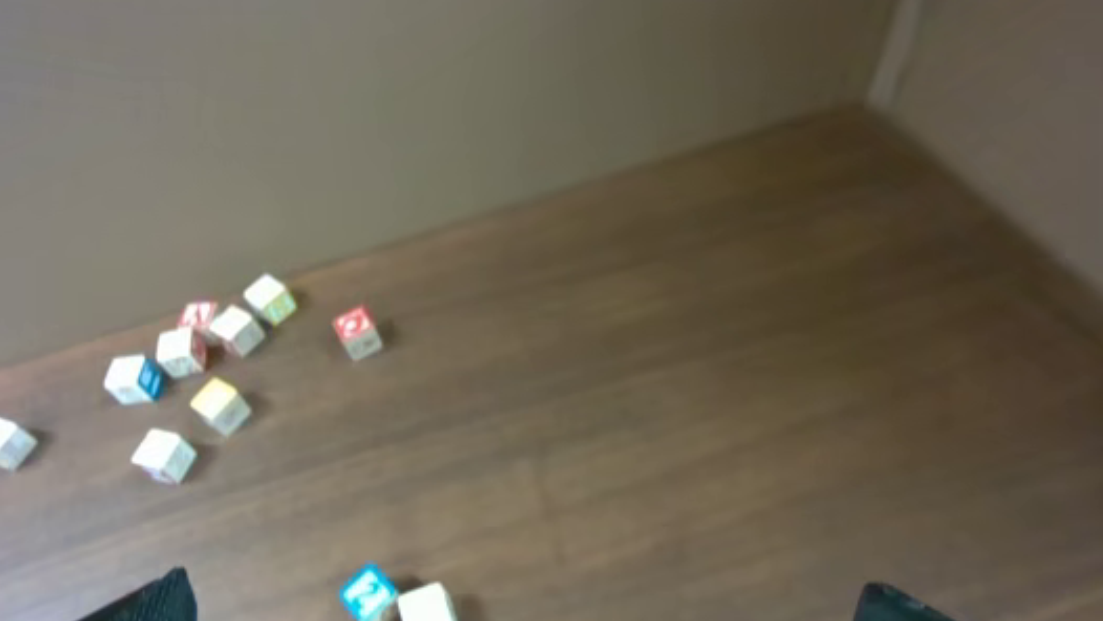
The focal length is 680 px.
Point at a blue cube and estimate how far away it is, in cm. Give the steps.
Pixel: (368, 590)
Endpoints: (352, 579), (391, 618)
Size in pixels = √((391 - 352)² + (618 - 579)²) = 55 px
Real size ≈ 3.6 cm
Depth = focal length · real size / size in pixels = 680 · 3.6 / 55 = 44.5 cm
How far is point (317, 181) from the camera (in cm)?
62.1
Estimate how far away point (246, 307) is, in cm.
67.0
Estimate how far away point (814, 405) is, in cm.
52.2
